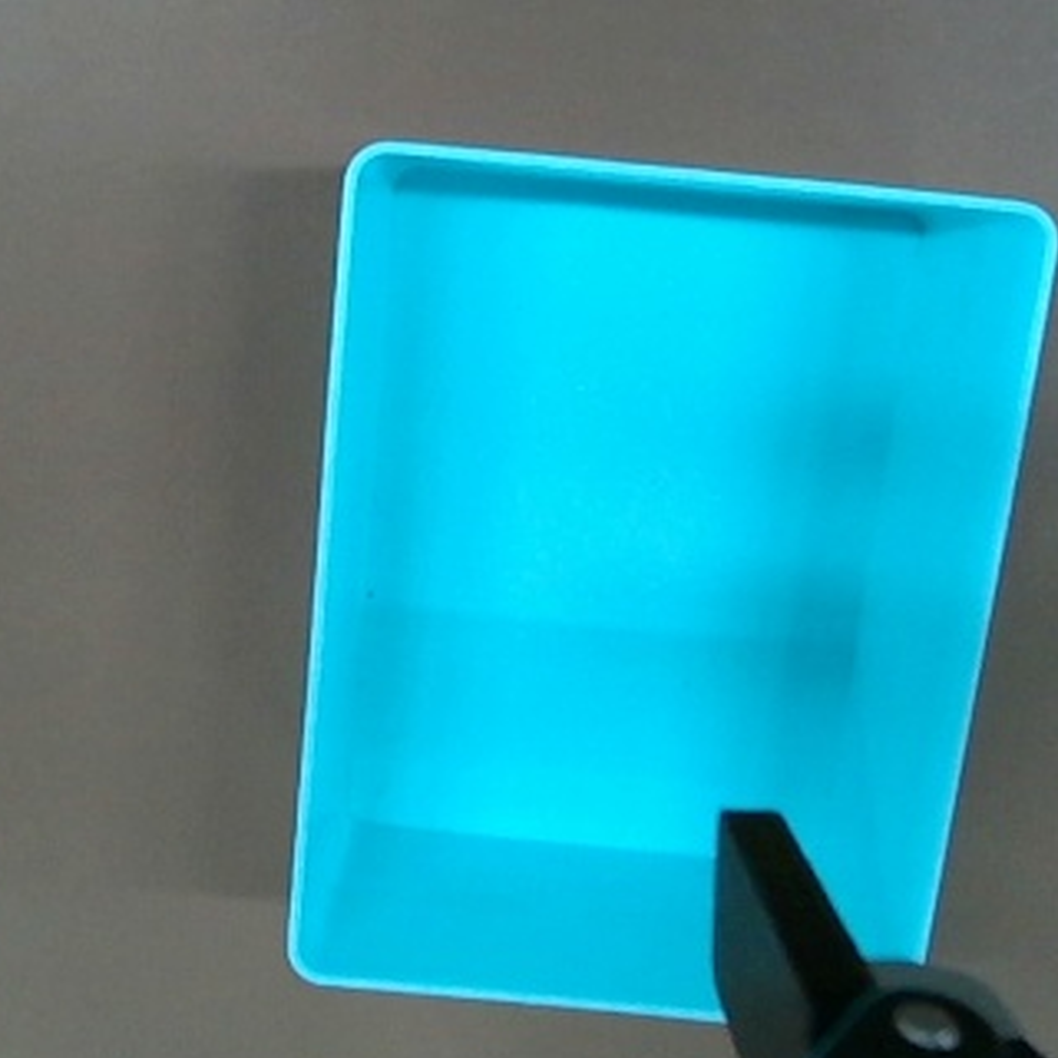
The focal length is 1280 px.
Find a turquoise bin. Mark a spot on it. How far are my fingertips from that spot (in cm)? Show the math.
Where the fingertips would meet: at (353, 834), depth: about 16.4 cm
Turquoise bin: at (676, 431), depth: about 54.1 cm
Forward = object depth - fingertip depth = 54.1 - 16.4 = 37.7 cm
Right of the fingertips: about 11.1 cm
Down from the fingertips: about -3.3 cm
Total distance = sqrt(forward^2 + right^2 + down^2) = sqrt(37.7^2 + 11.1^2 + (-3.3)^2) = 39.4 cm
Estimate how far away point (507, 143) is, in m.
0.522
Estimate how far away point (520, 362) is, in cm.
53.7
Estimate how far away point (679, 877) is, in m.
0.557
